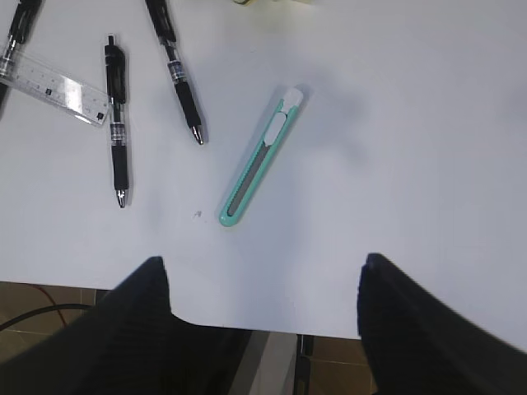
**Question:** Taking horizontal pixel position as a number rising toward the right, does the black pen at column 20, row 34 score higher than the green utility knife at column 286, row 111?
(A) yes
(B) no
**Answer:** B

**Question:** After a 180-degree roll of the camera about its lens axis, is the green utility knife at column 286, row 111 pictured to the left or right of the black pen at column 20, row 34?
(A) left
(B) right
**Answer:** A

